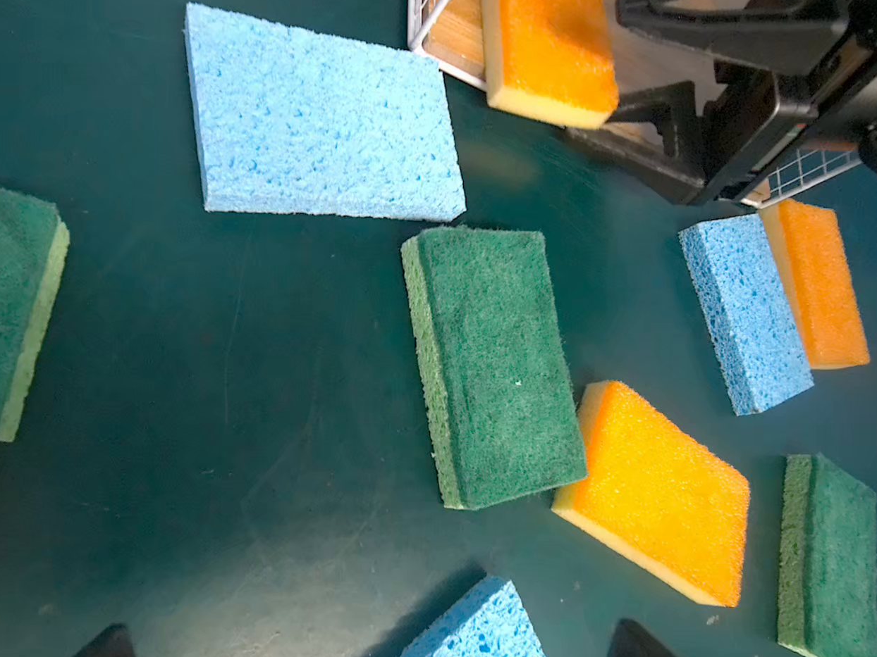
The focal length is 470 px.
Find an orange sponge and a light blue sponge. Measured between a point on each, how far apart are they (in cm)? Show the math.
Orange sponge: pixel (659, 498), depth ≈ 23.6 cm
Light blue sponge: pixel (758, 343), depth ≈ 30.2 cm
Gap in the image plane ≈ 12.7 cm
Depth gap = 30.2 - 23.6 = 6.6 cm
Total distance = sqrt(gap in the image plane^2 + depth gap^2) = sqrt(12.7^2 + 6.6^2) = 14.3 cm
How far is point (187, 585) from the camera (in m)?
0.163
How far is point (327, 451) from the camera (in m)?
0.190
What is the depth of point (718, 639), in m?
0.263
